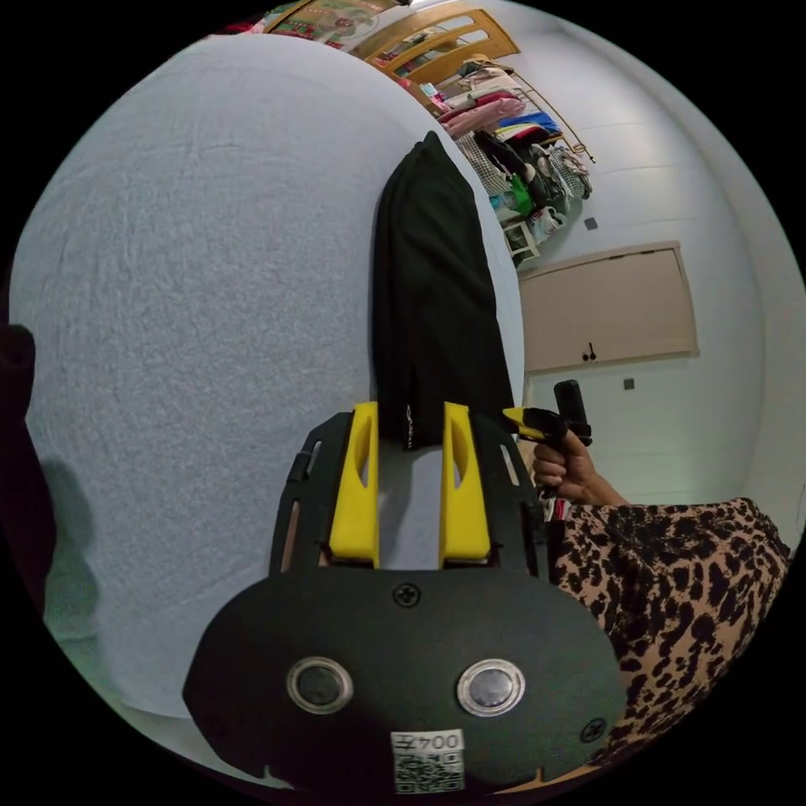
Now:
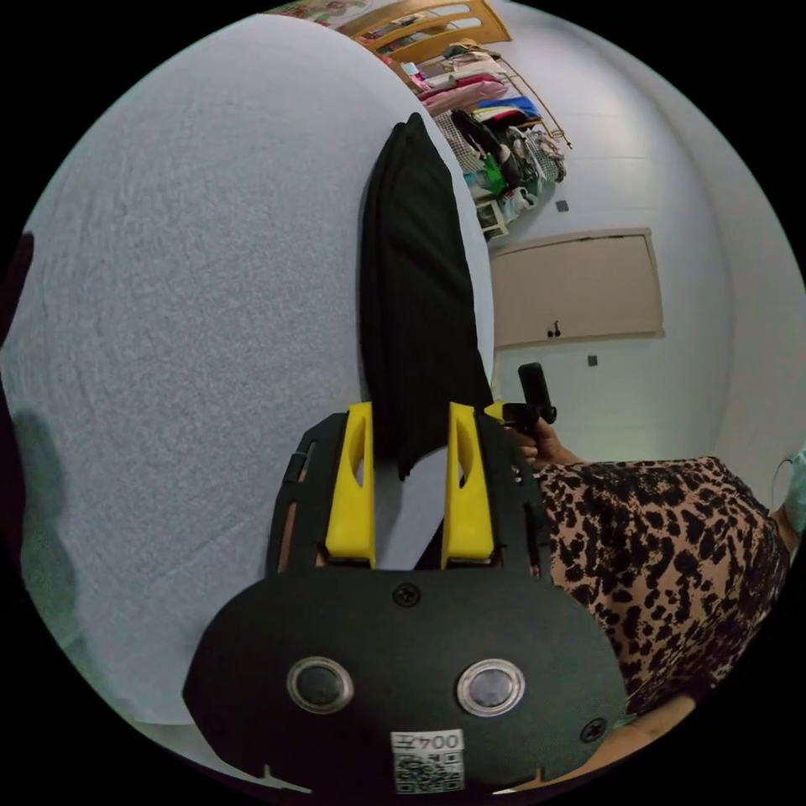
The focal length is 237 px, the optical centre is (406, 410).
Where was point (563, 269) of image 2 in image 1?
[596, 290]
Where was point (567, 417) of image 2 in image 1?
[603, 444]
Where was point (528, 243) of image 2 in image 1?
[559, 264]
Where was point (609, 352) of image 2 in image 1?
[644, 374]
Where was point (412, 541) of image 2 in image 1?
hidden
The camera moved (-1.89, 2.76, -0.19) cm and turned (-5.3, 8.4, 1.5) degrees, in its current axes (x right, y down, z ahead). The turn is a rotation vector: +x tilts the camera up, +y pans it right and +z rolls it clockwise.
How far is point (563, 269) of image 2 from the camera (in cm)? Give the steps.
Match in image 1: (596, 290)
Lens distortion: too large to triangulate
Depth by eye ≈ 173.4 cm
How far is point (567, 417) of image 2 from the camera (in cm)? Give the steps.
Match in image 1: (603, 444)
Lens distortion: too large to triangulate
Depth by eye ≈ 239.5 cm
